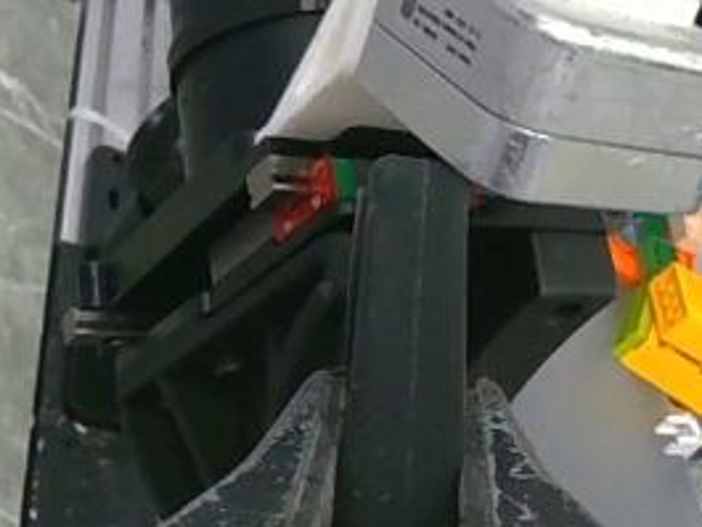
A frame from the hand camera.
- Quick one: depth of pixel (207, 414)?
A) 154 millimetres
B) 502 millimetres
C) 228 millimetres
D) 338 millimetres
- C
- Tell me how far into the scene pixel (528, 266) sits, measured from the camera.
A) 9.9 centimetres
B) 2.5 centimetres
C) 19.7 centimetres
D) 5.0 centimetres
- C
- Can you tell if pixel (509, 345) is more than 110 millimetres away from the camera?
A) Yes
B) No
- A
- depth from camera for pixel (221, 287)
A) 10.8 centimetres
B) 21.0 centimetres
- B
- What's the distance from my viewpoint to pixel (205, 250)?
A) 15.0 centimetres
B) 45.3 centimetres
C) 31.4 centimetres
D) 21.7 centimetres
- D
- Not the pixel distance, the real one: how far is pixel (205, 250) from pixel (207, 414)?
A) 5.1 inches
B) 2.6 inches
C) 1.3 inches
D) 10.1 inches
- C
